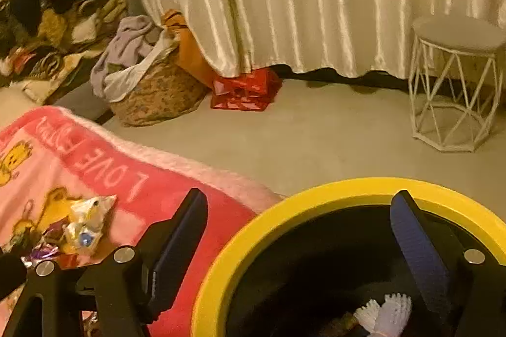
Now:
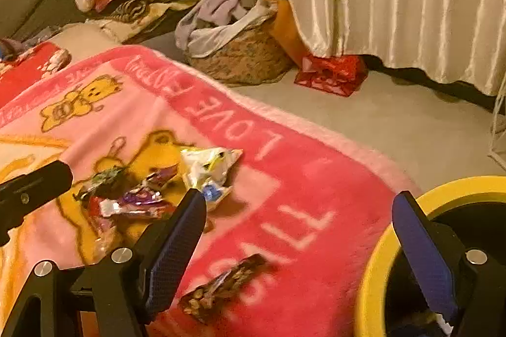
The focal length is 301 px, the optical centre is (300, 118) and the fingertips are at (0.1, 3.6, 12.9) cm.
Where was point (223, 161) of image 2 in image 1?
[98, 209]
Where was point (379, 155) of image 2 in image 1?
[237, 177]
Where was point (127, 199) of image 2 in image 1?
[35, 255]
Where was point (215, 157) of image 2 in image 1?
[90, 206]
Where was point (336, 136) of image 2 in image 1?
[196, 166]
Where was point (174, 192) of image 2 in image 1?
[67, 243]
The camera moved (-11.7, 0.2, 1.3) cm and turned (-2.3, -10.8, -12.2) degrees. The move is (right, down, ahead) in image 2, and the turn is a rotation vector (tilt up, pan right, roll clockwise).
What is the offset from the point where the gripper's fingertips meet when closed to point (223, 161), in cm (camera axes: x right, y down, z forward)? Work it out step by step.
Match in image 1: (98, 209)
Lens distortion: too large to triangulate
Estimated depth ≈ 32.4 cm
Right of the camera ≈ -8.6 cm
Down from the camera ≈ 4.8 cm
Offset = (right, down, depth) − fingertips = (-8.6, 4.8, 32.4) − (0.1, 3.6, 12.9) = (-8.7, 1.2, 19.5) cm
Between the fingers? no
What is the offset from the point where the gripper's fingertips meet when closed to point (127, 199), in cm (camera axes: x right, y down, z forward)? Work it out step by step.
Match in image 1: (35, 255)
Lens distortion: too large to triangulate
Estimated depth ≈ 27.9 cm
Right of the camera ≈ -18.8 cm
Down from the camera ≈ 8.9 cm
Offset = (right, down, depth) − fingertips = (-18.8, 8.9, 27.9) − (0.1, 3.6, 12.9) = (-18.9, 5.3, 15.0) cm
Between the fingers? no
